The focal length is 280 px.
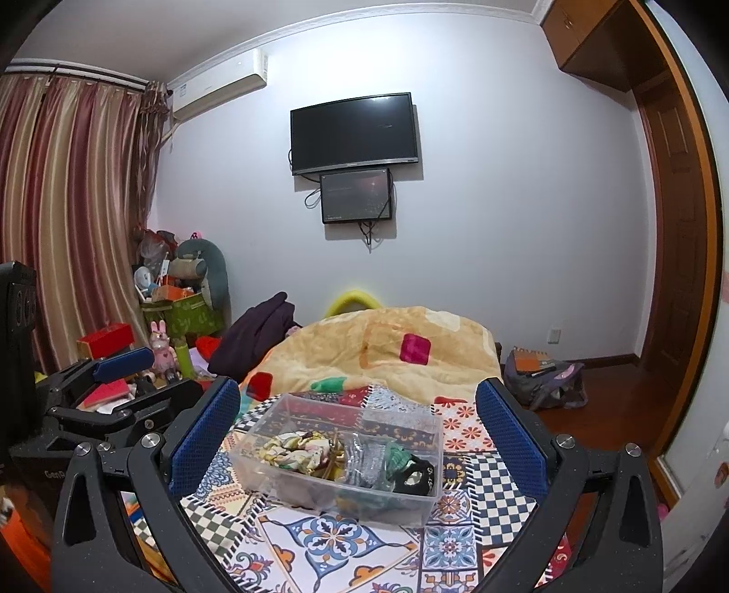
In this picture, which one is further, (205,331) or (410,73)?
(205,331)

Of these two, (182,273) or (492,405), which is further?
(182,273)

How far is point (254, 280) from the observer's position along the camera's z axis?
180.1 cm

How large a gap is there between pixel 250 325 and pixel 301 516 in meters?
0.815

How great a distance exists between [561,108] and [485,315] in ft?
4.846

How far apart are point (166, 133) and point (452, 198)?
2337 mm

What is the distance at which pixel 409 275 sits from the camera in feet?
5.278

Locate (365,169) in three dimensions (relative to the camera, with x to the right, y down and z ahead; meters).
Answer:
(0.011, -0.699, 1.444)

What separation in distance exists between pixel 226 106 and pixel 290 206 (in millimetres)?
1018

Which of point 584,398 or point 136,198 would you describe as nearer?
point 584,398

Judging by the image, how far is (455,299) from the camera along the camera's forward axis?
1.587 metres

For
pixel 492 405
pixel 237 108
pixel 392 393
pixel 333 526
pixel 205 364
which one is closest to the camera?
pixel 492 405

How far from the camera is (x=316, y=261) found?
1.694 metres

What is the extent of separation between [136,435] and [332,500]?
0.858ft

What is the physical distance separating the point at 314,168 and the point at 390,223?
53.9cm

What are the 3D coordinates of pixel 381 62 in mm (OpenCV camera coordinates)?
(120, -1475, 1322)

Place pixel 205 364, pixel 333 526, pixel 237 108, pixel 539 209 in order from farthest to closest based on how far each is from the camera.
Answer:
pixel 237 108, pixel 539 209, pixel 205 364, pixel 333 526

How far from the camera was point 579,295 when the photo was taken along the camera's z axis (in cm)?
141.7

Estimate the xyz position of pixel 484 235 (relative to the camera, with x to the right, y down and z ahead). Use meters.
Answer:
(0.675, -0.342, 1.469)

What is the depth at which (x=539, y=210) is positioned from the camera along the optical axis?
1363 millimetres

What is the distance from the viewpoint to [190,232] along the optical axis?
1811mm

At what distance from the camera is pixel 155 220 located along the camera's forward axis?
6.019ft

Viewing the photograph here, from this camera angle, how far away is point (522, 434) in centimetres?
7.8
